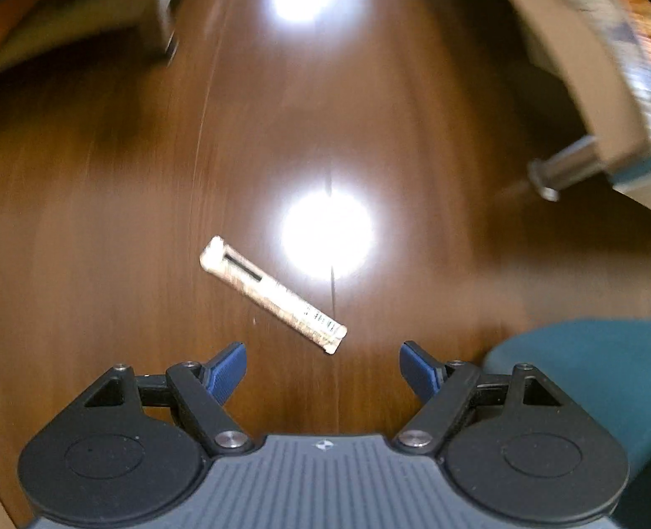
Can you tell me whether the spot at pixel (446, 311) or the thin white paper packet near (272, 292) is closer to the camera? the thin white paper packet near (272, 292)
Can you tell me whether the brown wooden floor near (117, 244) or the spot at pixel (284, 67) is closer to the camera? the brown wooden floor near (117, 244)
Can you tell me whether the spot at pixel (403, 39) or the spot at pixel (96, 70) is closer to the camera? the spot at pixel (96, 70)
